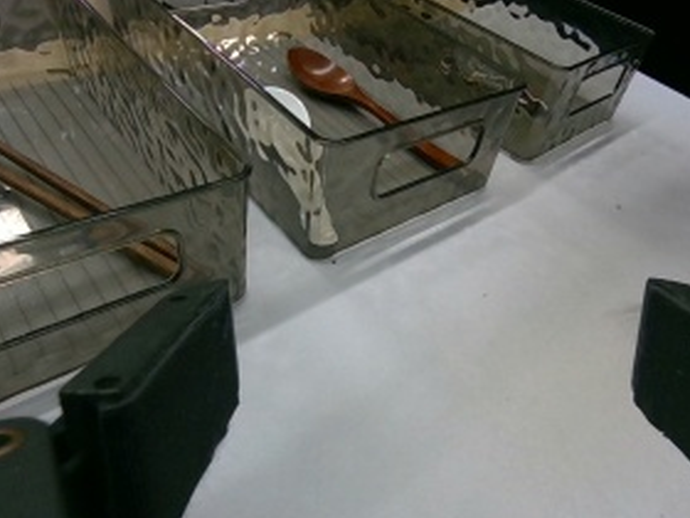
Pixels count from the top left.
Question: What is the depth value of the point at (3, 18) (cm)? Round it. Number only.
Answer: 36

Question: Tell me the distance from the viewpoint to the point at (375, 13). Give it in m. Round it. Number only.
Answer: 0.40

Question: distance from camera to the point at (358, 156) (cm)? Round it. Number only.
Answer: 26

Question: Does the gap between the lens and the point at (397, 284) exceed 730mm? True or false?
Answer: false

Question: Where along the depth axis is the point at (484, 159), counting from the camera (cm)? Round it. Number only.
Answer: 34

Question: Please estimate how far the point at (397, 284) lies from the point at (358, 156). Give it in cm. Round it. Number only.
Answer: 8

